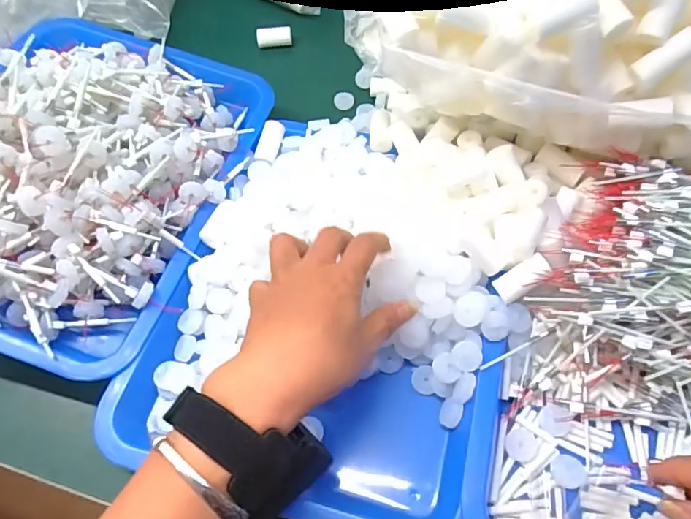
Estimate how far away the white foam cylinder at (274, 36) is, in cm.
59.1
